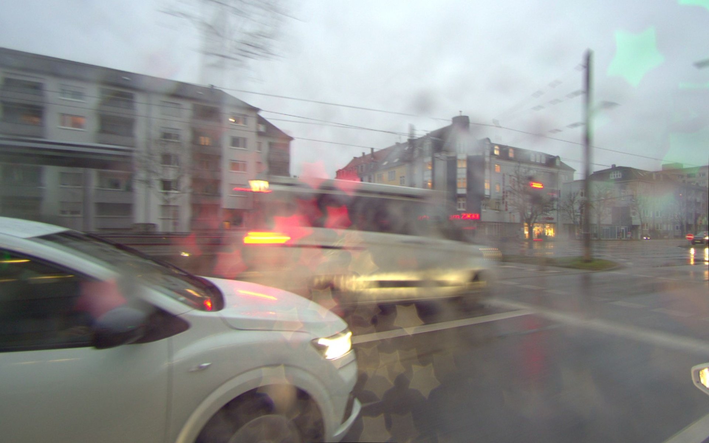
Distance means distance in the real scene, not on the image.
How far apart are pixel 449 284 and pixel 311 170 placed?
303 centimetres

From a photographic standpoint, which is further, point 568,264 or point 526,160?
point 526,160

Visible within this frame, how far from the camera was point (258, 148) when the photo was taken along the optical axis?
5020 centimetres

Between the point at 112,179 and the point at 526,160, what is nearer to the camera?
the point at 112,179

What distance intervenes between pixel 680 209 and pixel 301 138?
46250mm

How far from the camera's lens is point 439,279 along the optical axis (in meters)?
6.04

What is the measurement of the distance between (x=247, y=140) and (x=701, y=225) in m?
51.4

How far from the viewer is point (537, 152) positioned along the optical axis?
233ft

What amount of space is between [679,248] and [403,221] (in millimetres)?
44532

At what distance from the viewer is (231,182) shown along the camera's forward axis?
1644 inches

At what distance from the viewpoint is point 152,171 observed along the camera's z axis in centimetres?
3765

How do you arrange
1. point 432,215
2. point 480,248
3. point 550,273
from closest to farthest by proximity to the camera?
point 432,215, point 480,248, point 550,273

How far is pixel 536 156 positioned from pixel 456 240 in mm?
73713

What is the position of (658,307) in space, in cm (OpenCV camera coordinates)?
(561, 149, 677)

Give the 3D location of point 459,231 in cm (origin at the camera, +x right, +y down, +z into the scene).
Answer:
(179, 12, 638)

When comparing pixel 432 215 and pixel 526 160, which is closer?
pixel 432 215

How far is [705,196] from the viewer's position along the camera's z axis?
35508 millimetres

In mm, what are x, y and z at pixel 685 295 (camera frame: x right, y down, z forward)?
(32704, 6829, 36224)

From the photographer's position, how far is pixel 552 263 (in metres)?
14.9

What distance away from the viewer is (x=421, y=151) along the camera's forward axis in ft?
205

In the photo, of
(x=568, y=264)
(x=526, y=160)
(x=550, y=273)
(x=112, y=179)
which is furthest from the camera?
(x=526, y=160)

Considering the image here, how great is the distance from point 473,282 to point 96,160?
7.93 m

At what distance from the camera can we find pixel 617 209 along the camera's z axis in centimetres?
5969
